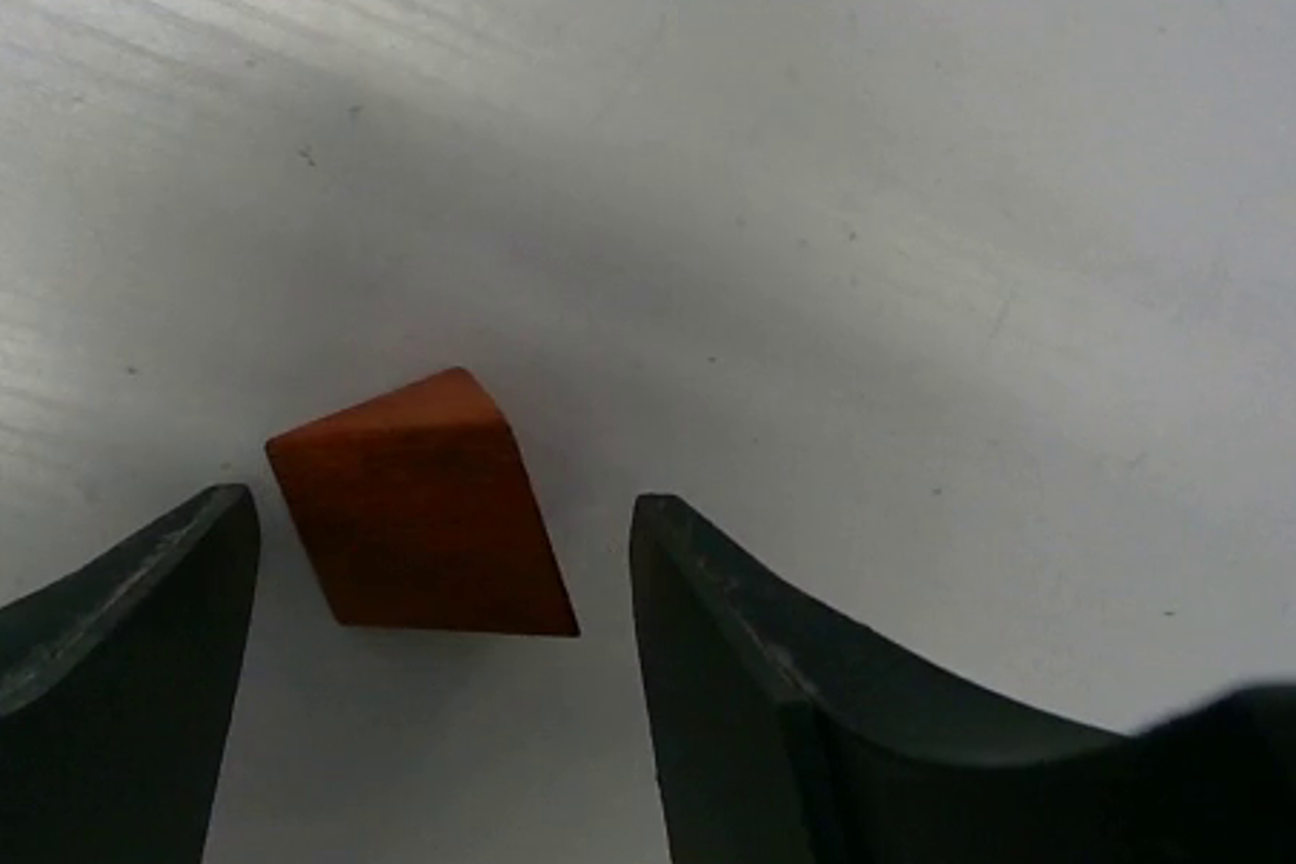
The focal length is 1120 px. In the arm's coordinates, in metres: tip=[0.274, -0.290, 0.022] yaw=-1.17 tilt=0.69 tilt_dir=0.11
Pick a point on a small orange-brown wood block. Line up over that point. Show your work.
Small orange-brown wood block: pixel (421, 527)
Where the gripper would land: (441, 515)
Offset right in the picture ≈ -0.003 m
Offset up in the picture ≈ 0.000 m
Picture right, in the arm's axes = (cos(yaw), sin(yaw)) = (cos(-1.17), sin(-1.17)) = (0.390, -0.921)
Picture up, in the arm's axes = (-sin(yaw), cos(yaw)) = (0.921, 0.390)
Move = offset right × picture right + offset up × picture up = -0.003 × (0.390, -0.921) + 0.000 × (0.921, 0.390) = (-0.001, 0.003) m
Target = tip + move = (0.274, -0.290) + (-0.001, 0.003) = (0.273, -0.287) m
Distance to move = √((-0.001)² + 0.003²) = 0.003 m
Lined up before the move (within 0.02 m)? 0.003 < 0.02, so yes
